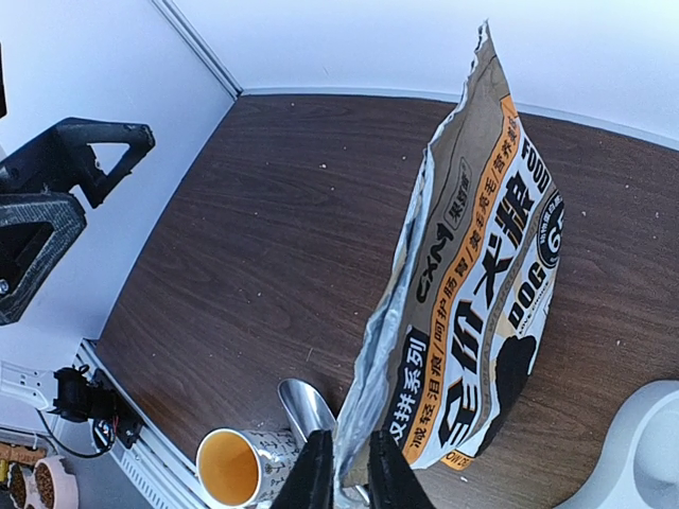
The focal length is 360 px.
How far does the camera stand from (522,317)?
26.4 centimetres

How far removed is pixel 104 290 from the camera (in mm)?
699

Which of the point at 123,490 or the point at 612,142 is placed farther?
the point at 123,490

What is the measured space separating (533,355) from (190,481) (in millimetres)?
503

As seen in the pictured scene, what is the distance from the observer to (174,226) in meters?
0.69

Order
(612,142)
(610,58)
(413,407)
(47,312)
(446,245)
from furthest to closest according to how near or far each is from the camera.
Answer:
1. (47,312)
2. (612,142)
3. (610,58)
4. (446,245)
5. (413,407)

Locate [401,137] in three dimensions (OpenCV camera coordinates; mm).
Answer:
(93, -188, 565)

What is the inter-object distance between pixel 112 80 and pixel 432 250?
0.77 meters

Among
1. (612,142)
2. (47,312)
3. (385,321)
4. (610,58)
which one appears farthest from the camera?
(47,312)

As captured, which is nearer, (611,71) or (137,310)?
(611,71)

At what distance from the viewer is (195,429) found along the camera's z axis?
1.553ft

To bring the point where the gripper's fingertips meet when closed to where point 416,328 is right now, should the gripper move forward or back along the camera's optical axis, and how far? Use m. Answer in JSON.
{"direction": "forward", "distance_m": 0.066}

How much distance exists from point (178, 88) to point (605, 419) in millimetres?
991

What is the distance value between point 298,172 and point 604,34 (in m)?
0.53

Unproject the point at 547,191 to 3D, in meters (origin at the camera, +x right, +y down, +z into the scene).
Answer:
(0.157, -0.047, 0.246)

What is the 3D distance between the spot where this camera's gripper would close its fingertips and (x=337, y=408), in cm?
35.5

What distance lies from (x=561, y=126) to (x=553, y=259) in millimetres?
319

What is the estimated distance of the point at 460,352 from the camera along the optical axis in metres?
0.19

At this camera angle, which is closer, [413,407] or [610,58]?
[413,407]

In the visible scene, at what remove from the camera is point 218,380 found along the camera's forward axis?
19.57 inches

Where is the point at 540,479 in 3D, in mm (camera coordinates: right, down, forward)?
(212, 247, 296)

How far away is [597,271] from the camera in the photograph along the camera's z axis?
1.196 ft

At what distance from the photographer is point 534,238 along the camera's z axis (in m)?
0.25

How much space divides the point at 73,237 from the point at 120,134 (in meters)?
0.09

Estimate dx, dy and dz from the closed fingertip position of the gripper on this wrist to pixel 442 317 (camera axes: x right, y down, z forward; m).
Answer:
(0.049, -0.021, 0.086)

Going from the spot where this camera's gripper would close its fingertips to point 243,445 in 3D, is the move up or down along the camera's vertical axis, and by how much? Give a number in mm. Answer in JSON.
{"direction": "down", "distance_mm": 160}

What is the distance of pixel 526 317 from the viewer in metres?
0.27
